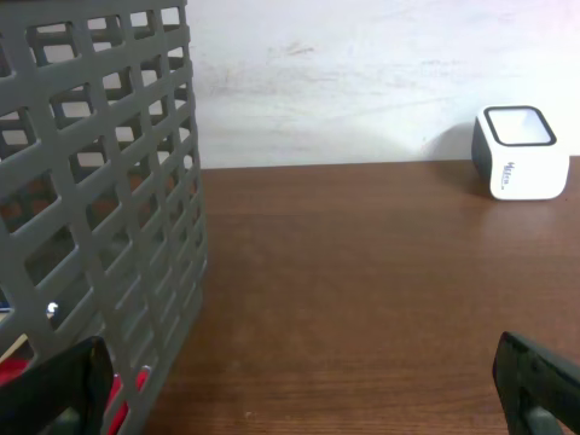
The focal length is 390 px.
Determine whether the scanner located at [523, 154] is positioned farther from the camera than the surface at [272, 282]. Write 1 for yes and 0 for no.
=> 1
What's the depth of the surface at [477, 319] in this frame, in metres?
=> 0.322
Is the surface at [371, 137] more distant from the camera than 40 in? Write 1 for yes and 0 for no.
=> 0
